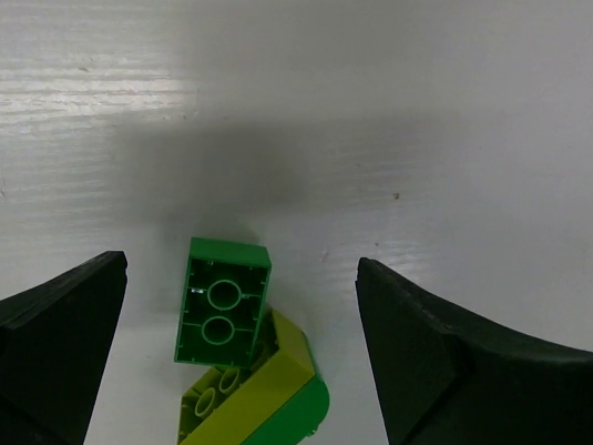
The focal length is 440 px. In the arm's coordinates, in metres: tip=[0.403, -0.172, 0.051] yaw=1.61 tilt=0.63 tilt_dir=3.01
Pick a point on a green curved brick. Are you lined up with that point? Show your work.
Green curved brick: at (295, 430)
Spot straight below the gripper: (234, 247)
Gap right in the picture ≈ 0.024 m
Gap up in the picture ≈ -0.077 m
Picture right, in the arm's axes = (cos(yaw), sin(yaw)) = (cos(1.61), sin(1.61)) = (-0.039, 0.999)
Picture up, in the arm's axes = (-sin(yaw), cos(yaw)) = (-0.999, -0.039)
Move = gap right × picture right + gap up × picture up = 0.024 × (-0.039, 0.999) + (-0.077) × (-0.999, -0.039) = (0.076, 0.027) m
New position = tip + move = (0.403, -0.172) + (0.076, 0.027) = (0.479, -0.145) m
Distance to move = √(0.076² + 0.027²) = 0.081 m
Lined up (within 0.02 m)? 0.081 ≥ 0.02, so no
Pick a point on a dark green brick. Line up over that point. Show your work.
Dark green brick: at (223, 302)
Spot straight below the gripper: (234, 247)
Gap right in the picture ≈ -0.005 m
Gap up in the picture ≈ -0.022 m
Picture right, in the arm's axes = (cos(yaw), sin(yaw)) = (cos(1.61), sin(1.61)) = (-0.039, 0.999)
Picture up, in the arm's axes = (-sin(yaw), cos(yaw)) = (-0.999, -0.039)
Move = gap right × picture right + gap up × picture up = -0.005 × (-0.039, 0.999) + (-0.022) × (-0.999, -0.039) = (0.022, -0.004) m
New position = tip + move = (0.403, -0.172) + (0.022, -0.004) = (0.425, -0.176) m
Distance to move = √(0.022² + (-0.004)²) = 0.022 m
Lined up to begin with (within 0.02 m)? 0.022 ≥ 0.02, so no
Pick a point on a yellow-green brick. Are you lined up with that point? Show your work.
Yellow-green brick: at (239, 396)
Spot straight below the gripper: (234, 247)
Gap right in the picture ≈ 0.002 m
Gap up in the picture ≈ -0.059 m
Picture right, in the arm's axes = (cos(yaw), sin(yaw)) = (cos(1.61), sin(1.61)) = (-0.039, 0.999)
Picture up, in the arm's axes = (-sin(yaw), cos(yaw)) = (-0.999, -0.039)
Move = gap right × picture right + gap up × picture up = 0.002 × (-0.039, 0.999) + (-0.059) × (-0.999, -0.039) = (0.059, 0.004) m
New position = tip + move = (0.403, -0.172) + (0.059, 0.004) = (0.462, -0.168) m
Distance to move = √(0.059² + 0.004²) = 0.059 m
Lined up (within 0.02 m)? 0.059 ≥ 0.02, so no
